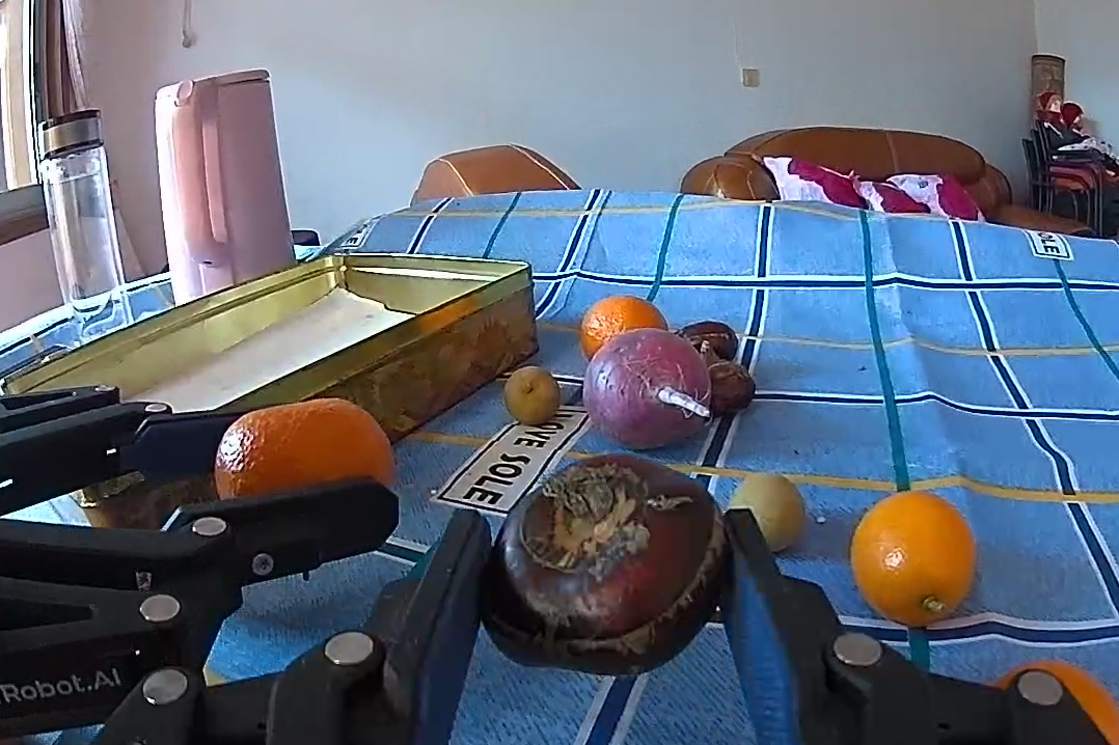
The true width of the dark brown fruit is 40 millimeters.
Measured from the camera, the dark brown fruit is 98 millimeters away.
